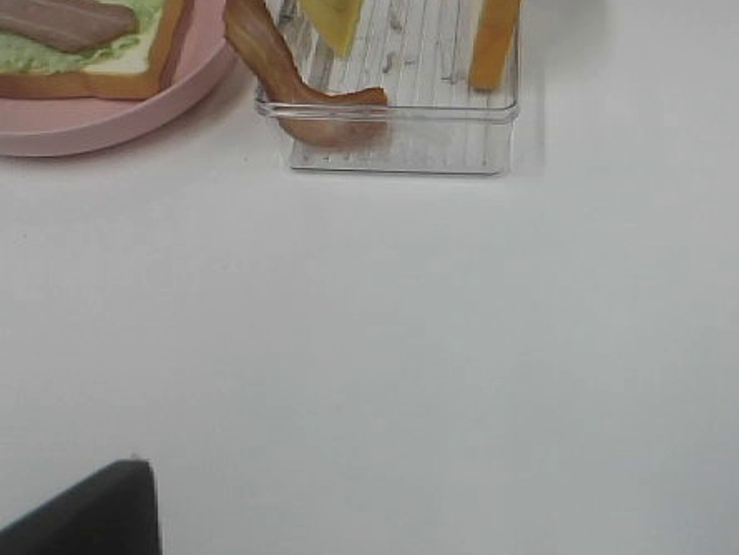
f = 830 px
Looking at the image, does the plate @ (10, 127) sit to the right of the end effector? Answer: nope
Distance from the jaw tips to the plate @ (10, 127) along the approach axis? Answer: 37.3 cm
